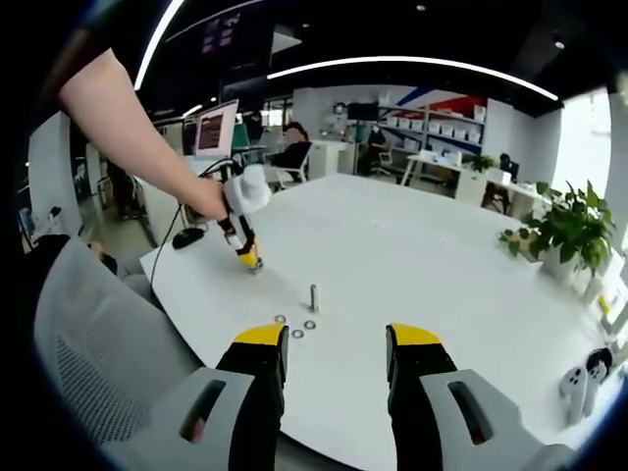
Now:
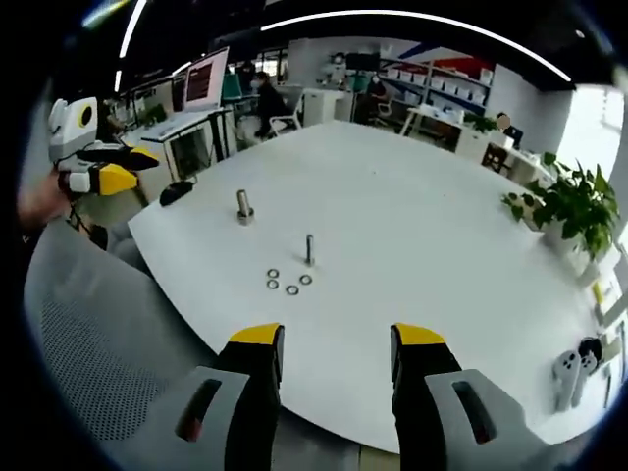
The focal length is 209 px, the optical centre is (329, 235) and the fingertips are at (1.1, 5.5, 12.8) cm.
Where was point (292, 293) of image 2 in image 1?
[297, 337]
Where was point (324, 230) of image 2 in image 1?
[327, 279]
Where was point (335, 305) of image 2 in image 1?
[337, 348]
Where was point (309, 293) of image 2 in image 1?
[313, 338]
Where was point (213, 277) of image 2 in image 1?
[223, 319]
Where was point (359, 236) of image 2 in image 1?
[360, 285]
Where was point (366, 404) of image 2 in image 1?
[366, 436]
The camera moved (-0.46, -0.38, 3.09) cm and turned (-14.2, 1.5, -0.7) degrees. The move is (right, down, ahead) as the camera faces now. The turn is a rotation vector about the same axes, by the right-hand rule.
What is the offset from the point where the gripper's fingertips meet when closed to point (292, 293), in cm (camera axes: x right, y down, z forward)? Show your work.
Same point in image 1: (297, 337)
Lens distortion: too large to triangulate
Depth ≈ 28.4 cm
Right of the camera ≈ -5.2 cm
Down from the camera ≈ 8.3 cm
Offset = (right, down, depth) - fingertips = (-5.2, 8.3, 28.4) - (1.1, 5.5, 12.8) = (-6.3, 2.8, 15.6) cm
If I closed now, would that point be between the fingertips? no
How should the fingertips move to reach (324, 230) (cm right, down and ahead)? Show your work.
Same point in image 1: (327, 279)
Lens distortion: small
With the camera's turn undone = (327, 279) rotated by (14.2, -1.5, 0.7) degrees = (321, 227)
Shift in x = 321 - 324 = -3 px, too small to triangulate
Depth ≈ 38.5 cm
Right of the camera = (x - centre x) * depth / focal length = (324 - 329) * 38.5 / 209 = -0.9 cm
Down from the camera = (y - centre y) * depth / focal length = (230 - 235) * 38.5 / 209 = -0.9 cm
Offset = (right, down, depth) - fingertips = (-0.9, -0.9, 38.5) - (1.1, 5.5, 12.8) = (-2.0, -6.4, 25.7) cm
If I closed now, would that point be between the fingertips? no
